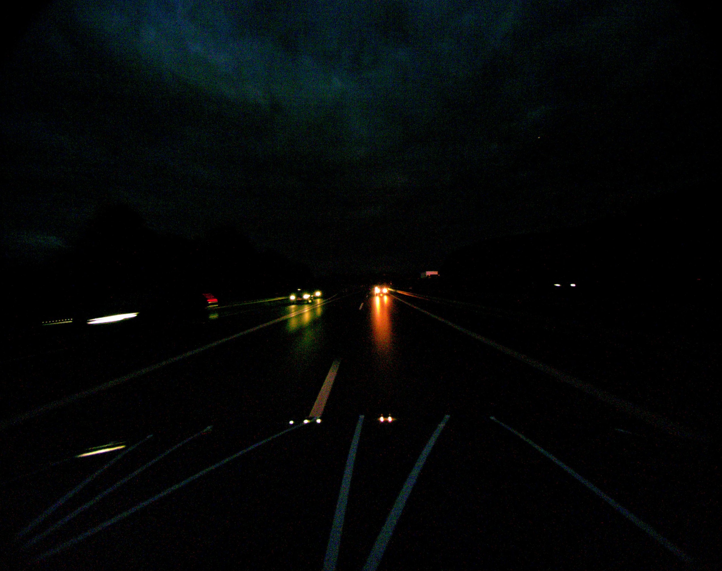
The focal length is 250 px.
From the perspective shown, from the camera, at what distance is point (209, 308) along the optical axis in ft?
33.3

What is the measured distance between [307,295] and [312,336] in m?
18.2

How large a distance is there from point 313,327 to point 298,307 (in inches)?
409

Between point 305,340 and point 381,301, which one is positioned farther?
point 381,301

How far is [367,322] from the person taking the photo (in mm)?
11541

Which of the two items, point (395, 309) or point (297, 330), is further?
point (395, 309)

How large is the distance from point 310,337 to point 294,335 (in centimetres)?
76

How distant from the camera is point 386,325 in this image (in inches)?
416

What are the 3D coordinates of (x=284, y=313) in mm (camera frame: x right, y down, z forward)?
(-5011, 1632, 16264)

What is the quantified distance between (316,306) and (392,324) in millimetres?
11753

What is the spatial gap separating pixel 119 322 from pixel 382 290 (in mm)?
39367

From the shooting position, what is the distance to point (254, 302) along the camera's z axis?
76.3ft

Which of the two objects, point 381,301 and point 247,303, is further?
point 381,301

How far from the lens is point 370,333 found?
28.5 ft

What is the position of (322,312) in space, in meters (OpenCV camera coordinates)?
(-2.57, 1.57, 16.36)

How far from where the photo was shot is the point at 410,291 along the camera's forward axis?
27.5 metres

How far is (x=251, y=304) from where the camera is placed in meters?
22.2

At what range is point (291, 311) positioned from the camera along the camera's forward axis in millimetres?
17360

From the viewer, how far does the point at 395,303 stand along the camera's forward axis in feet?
72.4

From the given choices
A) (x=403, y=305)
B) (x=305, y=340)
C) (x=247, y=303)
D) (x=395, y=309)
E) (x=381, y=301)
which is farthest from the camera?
(x=381, y=301)

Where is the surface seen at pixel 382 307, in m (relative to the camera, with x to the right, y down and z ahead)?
(1.47, 1.40, 18.64)

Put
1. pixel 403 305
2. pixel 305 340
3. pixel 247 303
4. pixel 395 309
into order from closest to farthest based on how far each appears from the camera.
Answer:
pixel 305 340
pixel 395 309
pixel 403 305
pixel 247 303

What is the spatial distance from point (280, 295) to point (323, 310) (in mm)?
21687
